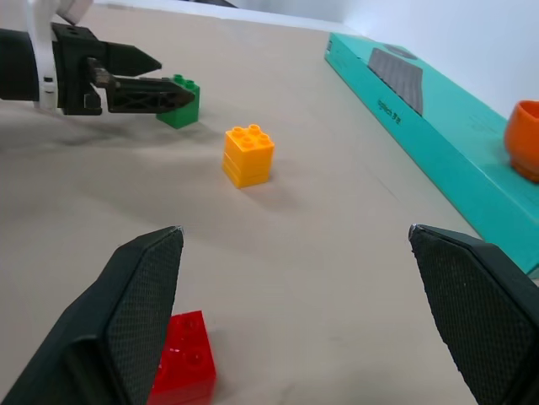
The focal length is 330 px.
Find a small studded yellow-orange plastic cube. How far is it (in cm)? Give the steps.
Location: (249, 147)
Opposite edges: (245, 185), (251, 125)
Size in the image = √((251 - 245)² + (185 - 125)²) = 60 px
Physical size ≈ 5.1 cm
Depth = focal length × physical size / size in the image = 330 × 5.1 / 60 = 28.0 cm
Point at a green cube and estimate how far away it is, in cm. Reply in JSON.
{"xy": [178, 118], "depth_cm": 32.3}
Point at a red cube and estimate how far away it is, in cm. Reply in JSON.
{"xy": [186, 375], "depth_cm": 13.1}
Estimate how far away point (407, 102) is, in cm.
42.1
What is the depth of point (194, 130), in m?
0.333
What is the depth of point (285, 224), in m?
0.259
